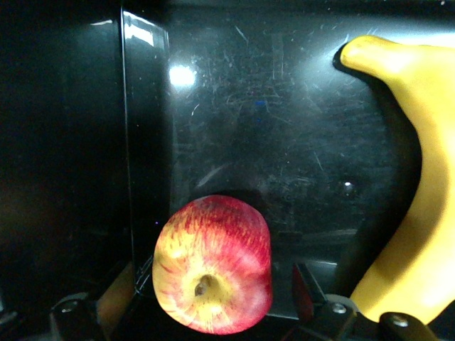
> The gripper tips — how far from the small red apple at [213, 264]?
approx 3.9 centimeters
